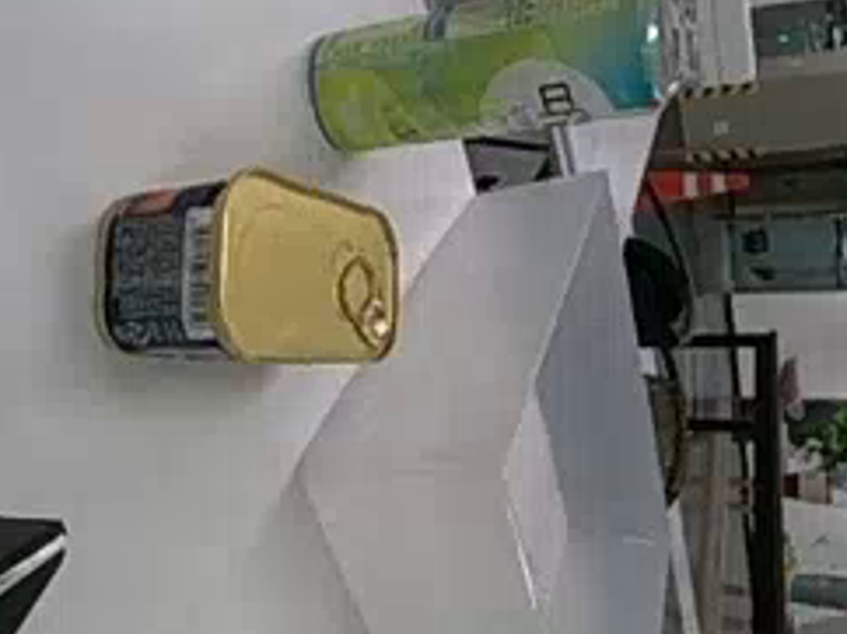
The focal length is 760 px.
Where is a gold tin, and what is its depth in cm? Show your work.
Position in the image: (250, 260)
Opposite edges: (248, 169), (248, 359)
Apparent size = 359 - 169 = 190 px
Physical size ≈ 5.3 cm
Depth = focal length × physical size / apparent size = 760 × 5.3 / 190 = 21.2 cm
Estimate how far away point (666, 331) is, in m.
1.78
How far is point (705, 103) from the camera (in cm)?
732.6
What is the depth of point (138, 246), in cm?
21.5
